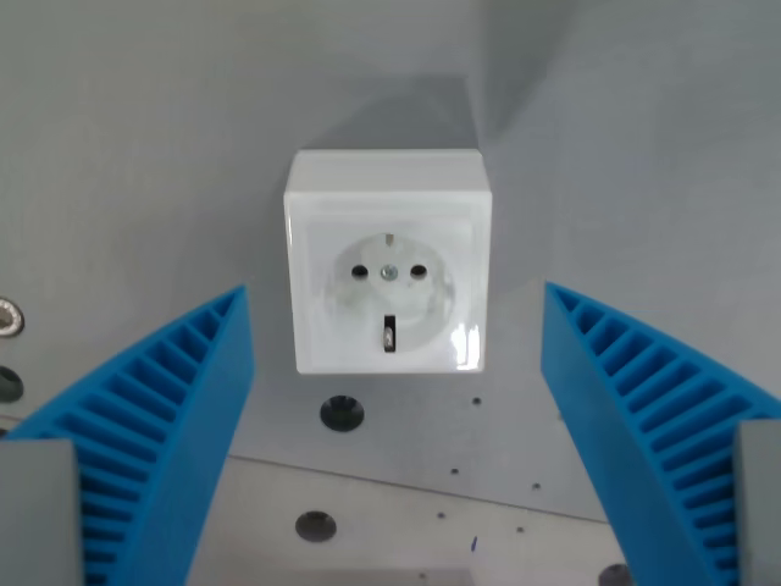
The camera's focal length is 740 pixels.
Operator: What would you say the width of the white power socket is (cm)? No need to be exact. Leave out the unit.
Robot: 6
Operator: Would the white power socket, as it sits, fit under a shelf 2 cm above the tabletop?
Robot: no
